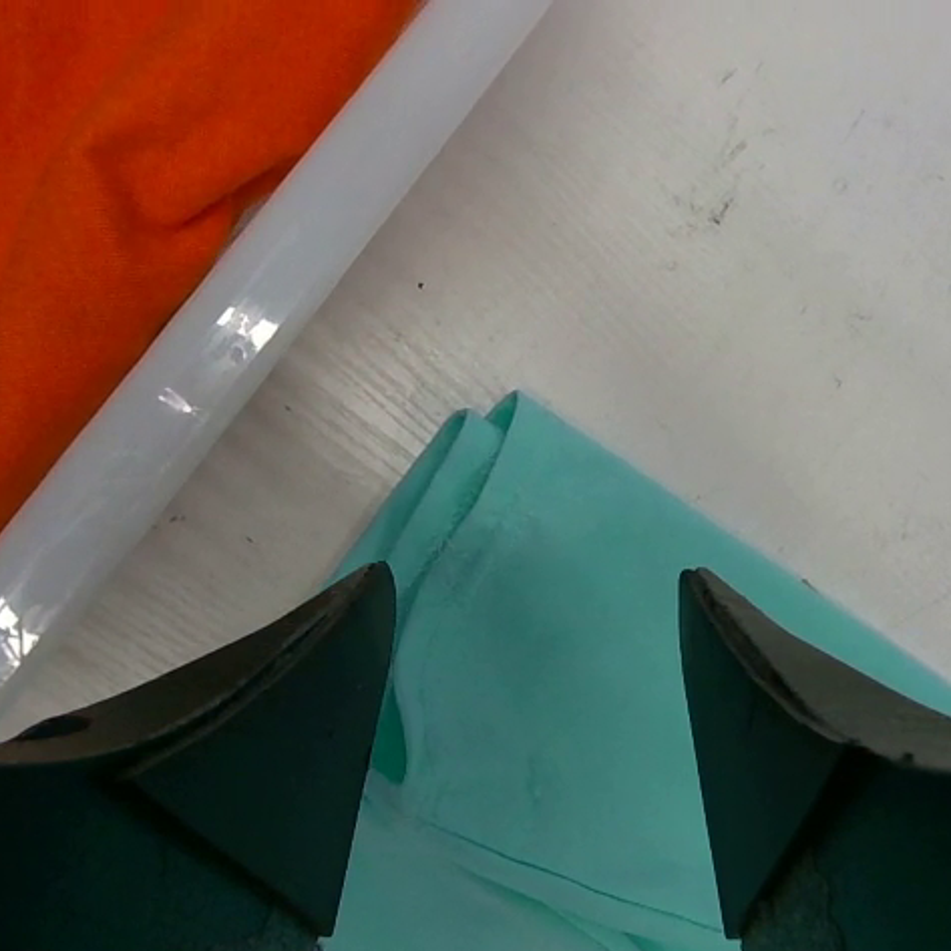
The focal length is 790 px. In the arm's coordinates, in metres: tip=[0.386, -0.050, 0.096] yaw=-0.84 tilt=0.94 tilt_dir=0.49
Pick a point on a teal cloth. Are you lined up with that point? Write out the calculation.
Teal cloth: at (531, 833)
Spot straight below the gripper: (463, 555)
Error right in the image: about 0.021 m
Error up in the image: about -0.080 m
Image right, in the arm's axes = (cos(yaw), sin(yaw)) = (cos(-0.84), sin(-0.84)) = (0.667, -0.745)
Image up, in the arm's axes = (-sin(yaw), cos(yaw)) = (0.745, 0.667)
Move = error right * image right + error up * image up = 0.021 * (0.667, -0.745) + (-0.080) * (0.745, 0.667) = (-0.046, -0.069) m
Goal = tip + move = (0.386, -0.050) + (-0.046, -0.069) = (0.340, -0.119) m
Distance to move = sqrt((-0.046)^2 + (-0.069)^2) = 0.083 m
Lined up (within 0.02 m)? 0.083 >= 0.02, so no
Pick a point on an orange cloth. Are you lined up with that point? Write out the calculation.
Orange cloth: at (101, 135)
Spot straight below the gripper: (463, 555)
Error right in the image: about -0.073 m
Error up in the image: about 0.070 m
Image right, in the arm's axes = (cos(yaw), sin(yaw)) = (cos(-0.84), sin(-0.84)) = (0.667, -0.745)
Image up, in the arm's axes = (-sin(yaw), cos(yaw)) = (0.745, 0.667)
Move = error right * image right + error up * image up = -0.073 * (0.667, -0.745) + 0.070 * (0.745, 0.667) = (0.003, 0.101) m
Goal = tip + move = (0.386, -0.050) + (0.003, 0.101) = (0.389, 0.051) m
Distance to move = sqrt(0.003^2 + 0.101^2) = 0.101 m
Lined up (within 0.02 m)? 0.101 >= 0.02, so no
